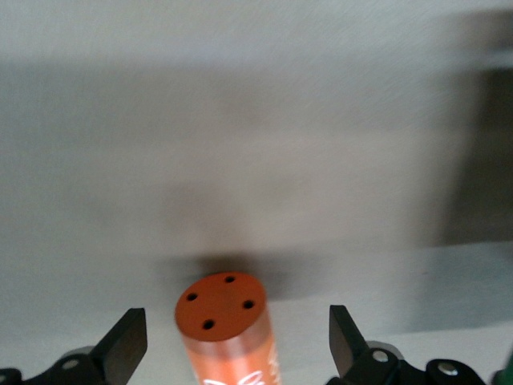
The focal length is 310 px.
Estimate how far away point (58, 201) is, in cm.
14.3
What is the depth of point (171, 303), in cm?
17.7
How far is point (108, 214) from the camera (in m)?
0.148
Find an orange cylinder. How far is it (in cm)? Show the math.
Pixel: (221, 314)
Opposite edges: (183, 341), (270, 324)
Size in pixels = √((270 − 183)² + (341 − 324)²) = 89 px
Physical size ≈ 4.1 cm
Depth = focal length × physical size / size in pixels = 310 × 4.1 / 89 = 14.3 cm
